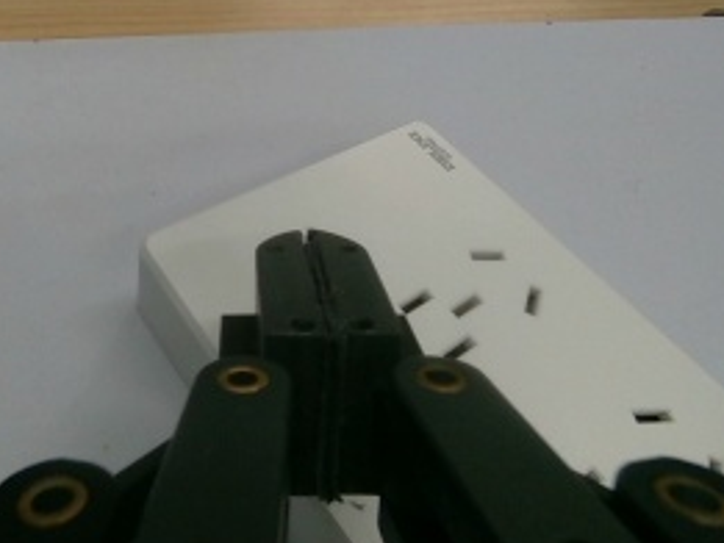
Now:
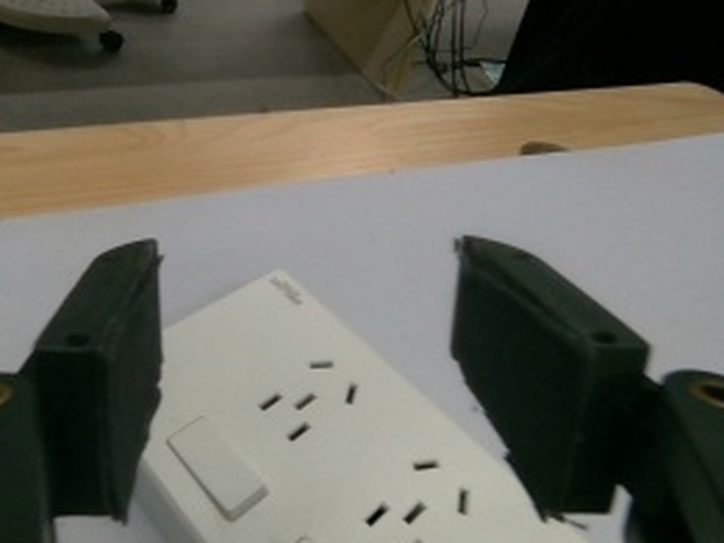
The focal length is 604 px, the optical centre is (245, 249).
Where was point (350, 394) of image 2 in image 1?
[531, 302]
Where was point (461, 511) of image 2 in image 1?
hidden
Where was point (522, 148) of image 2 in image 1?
[707, 14]
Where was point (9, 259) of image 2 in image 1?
[49, 89]
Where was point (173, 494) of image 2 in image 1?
hidden
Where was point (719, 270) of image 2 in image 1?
out of view
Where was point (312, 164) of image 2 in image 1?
[435, 14]
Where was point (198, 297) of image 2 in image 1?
[297, 158]
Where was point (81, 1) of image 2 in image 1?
out of view
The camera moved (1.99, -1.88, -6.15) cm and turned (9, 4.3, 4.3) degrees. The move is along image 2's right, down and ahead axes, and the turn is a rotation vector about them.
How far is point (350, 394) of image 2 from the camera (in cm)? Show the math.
Same point in image 1: (531, 302)
Lens distortion: small
Corrected for the turn = (531, 302) rotated by (-9, -4.3, -4.3) degrees = (490, 376)
Parallax in x = 490 - 350 = 140 px
Pixels from centre = 490 - 245 = 245 px
Depth = (focal length · move right - pixels from centre · move ahead) / parallax = (604 · 1.99 - 245 · (-6.15)) / 140 = (1201.96 - (-1506.75)) / 140 = 2708.71 / 140 = 19.3 cm
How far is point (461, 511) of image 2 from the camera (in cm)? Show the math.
Same point in image 1: hidden, so can't triangulate
Depth by eye ≈ 16.9 cm
